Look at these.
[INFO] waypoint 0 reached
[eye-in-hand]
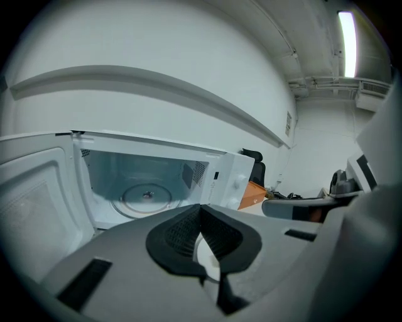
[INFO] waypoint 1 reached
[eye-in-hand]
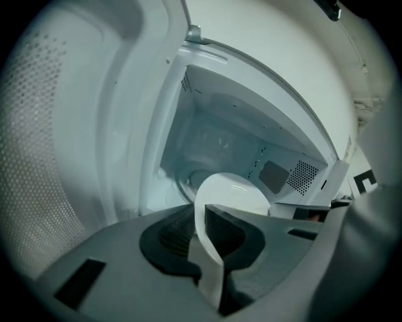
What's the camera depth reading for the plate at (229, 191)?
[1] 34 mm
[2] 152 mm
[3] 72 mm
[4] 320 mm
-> [2] 152 mm
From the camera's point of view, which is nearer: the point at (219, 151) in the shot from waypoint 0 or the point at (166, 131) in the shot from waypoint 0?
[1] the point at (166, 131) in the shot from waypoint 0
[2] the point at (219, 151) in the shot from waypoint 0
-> [2] the point at (219, 151) in the shot from waypoint 0
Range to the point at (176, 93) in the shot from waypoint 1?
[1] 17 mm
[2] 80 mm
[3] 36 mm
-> [2] 80 mm
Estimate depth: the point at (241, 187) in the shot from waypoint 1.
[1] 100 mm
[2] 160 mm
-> [2] 160 mm
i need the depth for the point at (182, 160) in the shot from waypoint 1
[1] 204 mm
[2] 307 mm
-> [2] 307 mm
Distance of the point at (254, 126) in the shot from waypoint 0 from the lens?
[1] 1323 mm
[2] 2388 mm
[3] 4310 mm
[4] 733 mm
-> [1] 1323 mm
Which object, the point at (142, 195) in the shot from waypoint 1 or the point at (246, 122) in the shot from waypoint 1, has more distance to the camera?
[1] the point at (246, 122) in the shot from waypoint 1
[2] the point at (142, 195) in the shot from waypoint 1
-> [1] the point at (246, 122) in the shot from waypoint 1
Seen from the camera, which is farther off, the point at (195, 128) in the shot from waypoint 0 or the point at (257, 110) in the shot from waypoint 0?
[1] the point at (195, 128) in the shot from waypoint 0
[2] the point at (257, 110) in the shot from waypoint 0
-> [2] the point at (257, 110) in the shot from waypoint 0
